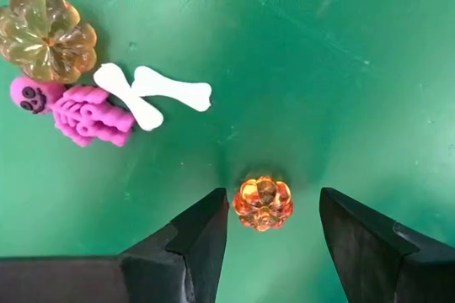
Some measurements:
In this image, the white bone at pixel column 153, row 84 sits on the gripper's left.
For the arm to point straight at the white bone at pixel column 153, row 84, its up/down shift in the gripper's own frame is 1.8 in up.
